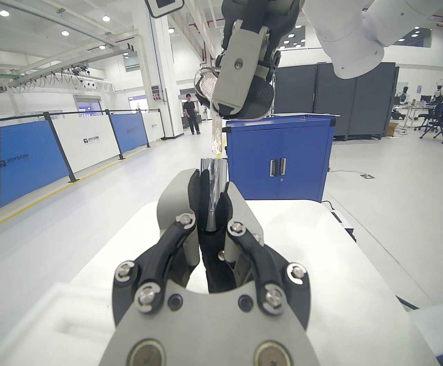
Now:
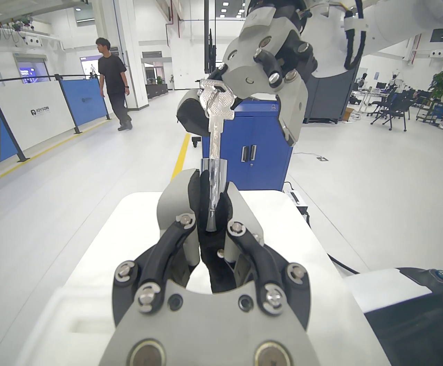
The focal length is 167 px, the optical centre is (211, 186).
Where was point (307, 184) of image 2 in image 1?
[351, 205]
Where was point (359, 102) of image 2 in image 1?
[403, 116]
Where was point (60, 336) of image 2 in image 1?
[45, 332]
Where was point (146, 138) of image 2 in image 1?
[179, 162]
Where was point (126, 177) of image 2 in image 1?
[157, 197]
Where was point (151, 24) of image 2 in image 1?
[186, 64]
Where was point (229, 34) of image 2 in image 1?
hidden
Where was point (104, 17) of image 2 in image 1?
[147, 62]
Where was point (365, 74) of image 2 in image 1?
[406, 87]
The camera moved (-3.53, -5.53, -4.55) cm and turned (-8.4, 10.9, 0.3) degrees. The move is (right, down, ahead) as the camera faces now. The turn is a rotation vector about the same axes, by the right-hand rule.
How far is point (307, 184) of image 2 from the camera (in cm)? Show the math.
Same point in image 1: (351, 205)
Lens distortion: too large to triangulate
Depth by eye ~ 185.0 cm
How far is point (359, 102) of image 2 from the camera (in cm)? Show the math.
Same point in image 1: (403, 116)
Lens distortion: too large to triangulate
Depth by eye ~ 496.9 cm
